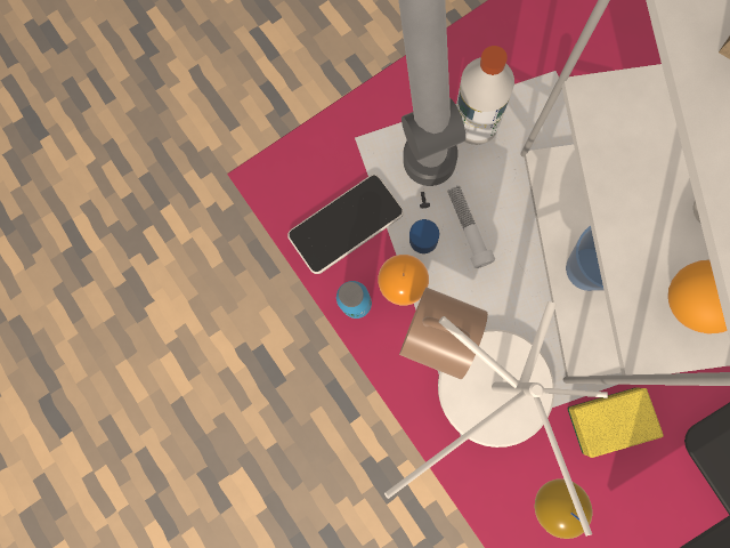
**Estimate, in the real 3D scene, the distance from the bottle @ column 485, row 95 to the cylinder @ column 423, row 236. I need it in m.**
Measured in 3D, the distance from the bottle @ column 485, row 95 to the cylinder @ column 423, row 236 is 0.196m.

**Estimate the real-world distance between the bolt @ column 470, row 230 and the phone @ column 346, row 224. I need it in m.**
Going straight from the bolt @ column 470, row 230 to the phone @ column 346, row 224 covers 0.173m.

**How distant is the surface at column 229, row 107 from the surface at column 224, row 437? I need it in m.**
Going straight from the surface at column 224, row 437 to the surface at column 229, row 107 covers 0.895m.

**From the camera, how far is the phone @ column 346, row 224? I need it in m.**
Measured from the camera, the phone @ column 346, row 224 is 0.800m away.

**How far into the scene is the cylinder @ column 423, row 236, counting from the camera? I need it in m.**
The camera is separated from the cylinder @ column 423, row 236 by 0.762m.

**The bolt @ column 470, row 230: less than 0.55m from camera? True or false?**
false

